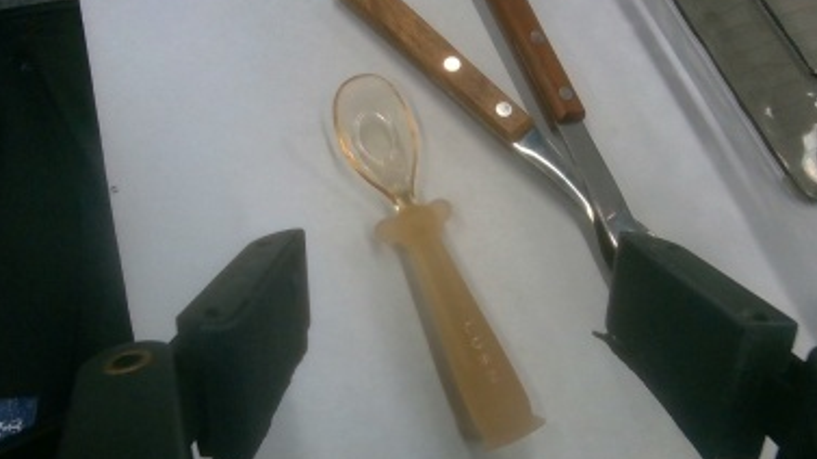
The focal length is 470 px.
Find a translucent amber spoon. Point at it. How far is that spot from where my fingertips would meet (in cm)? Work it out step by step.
Where the fingertips would meet: pixel (452, 254), depth ≈ 11.2 cm
Translucent amber spoon: pixel (373, 117), depth ≈ 18.2 cm
Ahead = object depth − fingertip depth = 18.2 − 11.2 = 7.0 cm
Right of the fingertips ≈ -2.5 cm
Down from the fingertips ≈ -4.9 cm
Total distance = √(ahead² + right² + down²) = √(7.0² + (-2.5)² + (-4.9)²) = 8.9 cm
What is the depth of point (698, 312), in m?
0.073
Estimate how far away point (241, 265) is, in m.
0.083
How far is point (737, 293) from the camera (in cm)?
7.2
